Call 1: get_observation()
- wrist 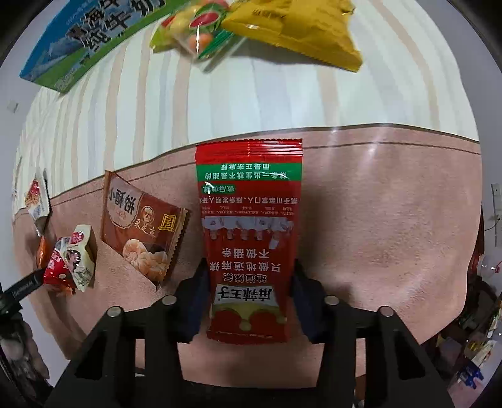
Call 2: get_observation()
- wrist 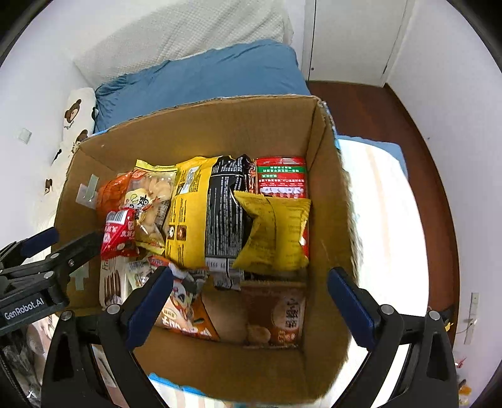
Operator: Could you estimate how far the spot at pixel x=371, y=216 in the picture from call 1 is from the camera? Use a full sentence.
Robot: Looking through the camera, the spot at pixel x=371, y=216 in the picture from call 1 is about 10 cm away.
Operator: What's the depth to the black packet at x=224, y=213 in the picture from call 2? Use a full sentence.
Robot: From where the picture was taken, the black packet at x=224, y=213 in the picture from call 2 is about 20 cm away.
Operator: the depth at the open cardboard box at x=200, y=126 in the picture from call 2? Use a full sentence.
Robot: From the lens, the open cardboard box at x=200, y=126 in the picture from call 2 is about 19 cm away.
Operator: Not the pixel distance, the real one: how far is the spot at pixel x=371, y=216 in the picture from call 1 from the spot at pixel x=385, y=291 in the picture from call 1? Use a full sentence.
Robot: The spot at pixel x=371, y=216 in the picture from call 1 and the spot at pixel x=385, y=291 in the picture from call 1 are 6 cm apart.
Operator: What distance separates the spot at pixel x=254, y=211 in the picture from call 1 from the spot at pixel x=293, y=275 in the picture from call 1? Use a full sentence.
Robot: As the crow flies, the spot at pixel x=254, y=211 in the picture from call 1 to the spot at pixel x=293, y=275 in the picture from call 1 is 4 cm.
